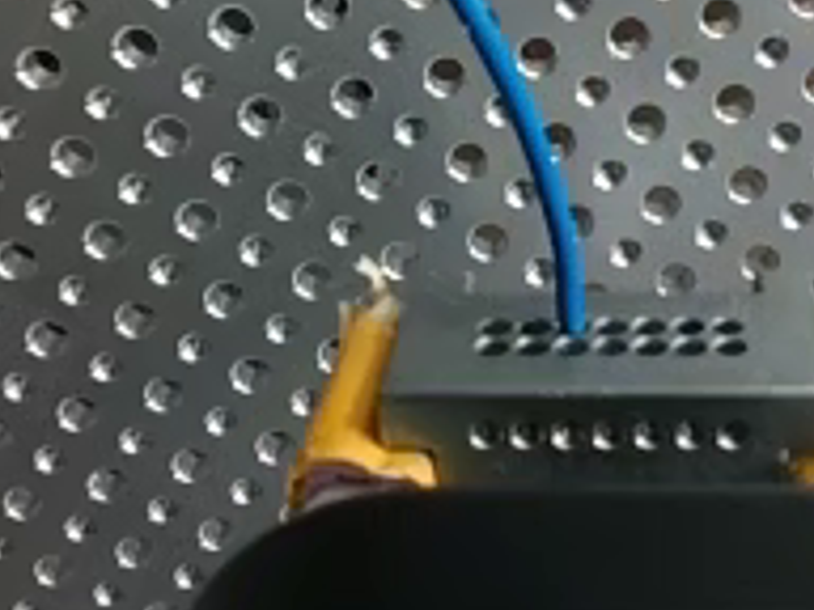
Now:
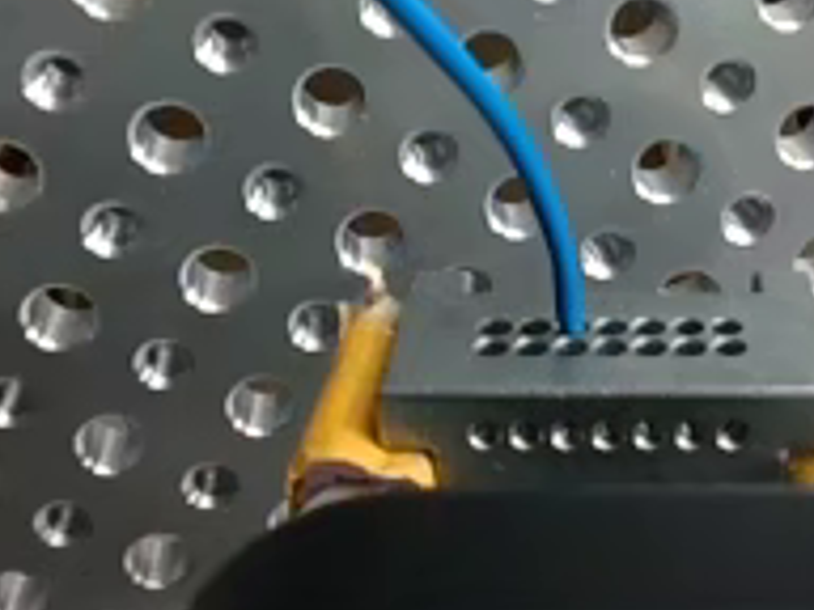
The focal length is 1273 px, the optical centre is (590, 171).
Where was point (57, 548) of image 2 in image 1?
[429, 229]
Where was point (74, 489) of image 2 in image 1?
[442, 190]
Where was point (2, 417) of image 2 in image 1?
[405, 140]
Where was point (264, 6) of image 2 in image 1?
out of view
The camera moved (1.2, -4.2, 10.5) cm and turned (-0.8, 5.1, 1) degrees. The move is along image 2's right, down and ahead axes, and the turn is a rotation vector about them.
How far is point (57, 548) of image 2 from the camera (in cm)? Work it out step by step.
Same point in image 1: (429, 229)
Lens distortion: small
Without the rotation = (429, 229) rotated by (0.8, -5.1, -1) degrees = (313, 216)
Disparity in y = 216 - 548 = -332 px
Pixels from centre = 216 - 171 = 45 px
Depth = (focal length · move down - pixels from centre · move ahead) / disparity = (1273 · (-4.2) - 45 · 10.5) / (-332) = (-5346.6 - 472.5) / (-332) = -5819.1 / (-332) = 17.5 cm
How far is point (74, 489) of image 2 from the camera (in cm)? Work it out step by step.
Same point in image 1: (442, 190)
Lens distortion: small
Without the rotation = (442, 190) rotated by (0.8, -5.1, -1) degrees = (326, 176)
Disparity in y = 176 - 489 = -313 px
Pixels from centre = 176 - 171 = 5 px
Depth = (focal length · move down - pixels from centre · move ahead) / disparity = (1273 · (-4.2) - 5 · 10.5) / (-313) = (-5346.6 - 52.5) / (-313) = -5399.1 / (-313) = 17.2 cm
